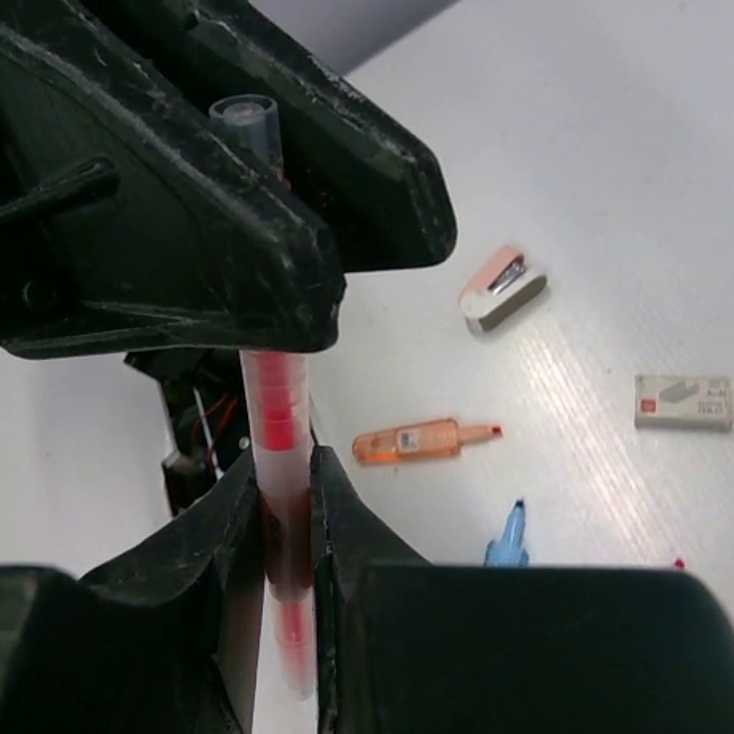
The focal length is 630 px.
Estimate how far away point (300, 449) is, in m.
0.113
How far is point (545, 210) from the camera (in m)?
0.496
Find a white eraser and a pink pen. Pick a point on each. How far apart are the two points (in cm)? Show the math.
White eraser: at (671, 402), depth ≈ 39.7 cm
Pink pen: at (245, 118), depth ≈ 8.2 cm
Difference across the image ≈ 24.2 cm
Depth difference = 39.7 - 8.2 = 31.5 cm
Total distance = √(difference across the image² + depth difference²) = √(24.2² + 31.5²) = 39.7 cm
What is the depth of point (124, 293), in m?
0.107
